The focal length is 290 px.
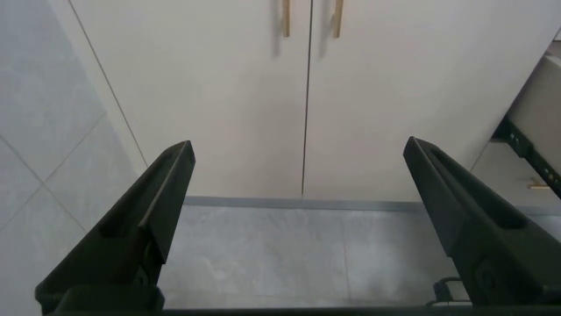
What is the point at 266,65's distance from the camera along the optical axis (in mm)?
521

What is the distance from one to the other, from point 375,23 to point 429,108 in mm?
212

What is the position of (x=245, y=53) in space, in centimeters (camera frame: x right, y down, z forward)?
(-5.8, -19.2, 50.7)

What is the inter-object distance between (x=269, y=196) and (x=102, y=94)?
1.486 feet

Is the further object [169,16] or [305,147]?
[305,147]

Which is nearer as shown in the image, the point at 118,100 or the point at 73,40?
the point at 73,40

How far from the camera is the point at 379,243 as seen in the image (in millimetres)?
791

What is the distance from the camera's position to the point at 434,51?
48.3 cm

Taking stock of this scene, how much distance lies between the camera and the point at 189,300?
2.288ft

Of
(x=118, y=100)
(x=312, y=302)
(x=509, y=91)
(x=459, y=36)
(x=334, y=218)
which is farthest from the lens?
(x=334, y=218)

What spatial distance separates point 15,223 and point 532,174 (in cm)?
102.1

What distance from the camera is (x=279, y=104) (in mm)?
579

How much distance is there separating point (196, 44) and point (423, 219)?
770mm

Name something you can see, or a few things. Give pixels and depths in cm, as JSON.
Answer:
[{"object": "cabinet doors", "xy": [306, 88], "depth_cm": 54.9}]

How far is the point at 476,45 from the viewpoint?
1.547 feet

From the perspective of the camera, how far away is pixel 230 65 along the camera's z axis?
1.721 ft

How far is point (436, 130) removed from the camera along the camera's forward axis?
1.961 feet

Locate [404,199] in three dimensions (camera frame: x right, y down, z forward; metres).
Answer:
(0.333, 0.101, 0.752)
